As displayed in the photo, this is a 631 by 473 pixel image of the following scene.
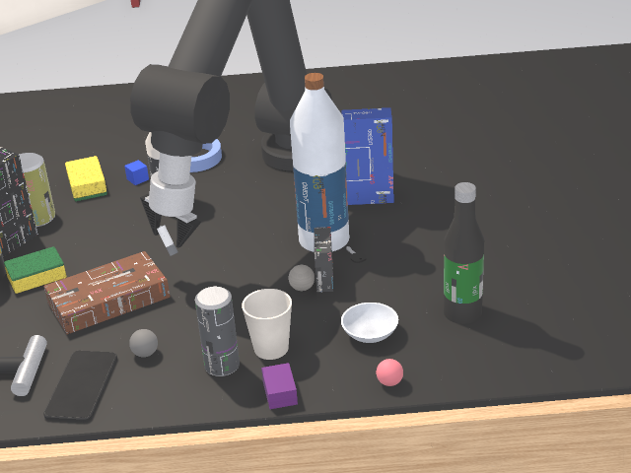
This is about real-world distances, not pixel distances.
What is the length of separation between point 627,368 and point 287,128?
798 millimetres

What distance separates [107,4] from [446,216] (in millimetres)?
2982

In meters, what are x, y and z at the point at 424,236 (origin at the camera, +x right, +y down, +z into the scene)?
(0.188, 0.001, 1.991)

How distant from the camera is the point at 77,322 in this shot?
1.821 meters

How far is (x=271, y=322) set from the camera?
1693 mm

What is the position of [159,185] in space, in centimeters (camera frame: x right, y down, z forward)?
(-24.4, -7.9, 180.0)

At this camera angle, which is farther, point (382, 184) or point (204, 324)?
point (382, 184)

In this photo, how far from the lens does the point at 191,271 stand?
194.5cm

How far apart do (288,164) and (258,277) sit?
1.097 ft

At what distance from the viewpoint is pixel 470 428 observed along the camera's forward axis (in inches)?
50.30

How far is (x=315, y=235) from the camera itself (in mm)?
1875

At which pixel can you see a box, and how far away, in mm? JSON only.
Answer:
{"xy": [323, 259], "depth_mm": 1840}

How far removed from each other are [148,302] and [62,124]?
0.680 meters

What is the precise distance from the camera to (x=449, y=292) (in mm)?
1769

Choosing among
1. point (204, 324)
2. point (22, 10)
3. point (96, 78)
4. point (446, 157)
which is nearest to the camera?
point (204, 324)

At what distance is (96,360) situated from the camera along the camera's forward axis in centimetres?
175.5

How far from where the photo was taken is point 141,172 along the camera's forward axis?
7.156 feet

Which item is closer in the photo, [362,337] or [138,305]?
[362,337]

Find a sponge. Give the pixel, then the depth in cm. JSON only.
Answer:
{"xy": [35, 269], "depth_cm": 192.0}
